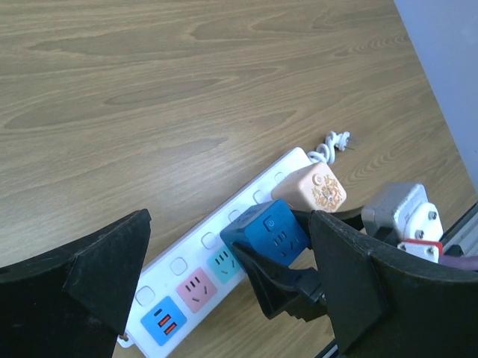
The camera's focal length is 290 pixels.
[request] Which is horizontally closer to the image's left edge, the power strip or the beige plug?
[reply] the power strip
[request] With x counting up from the image's left edge, would assigning the power strip's x to the beige plug by mistake give an x that is too small or too large?
[reply] too small
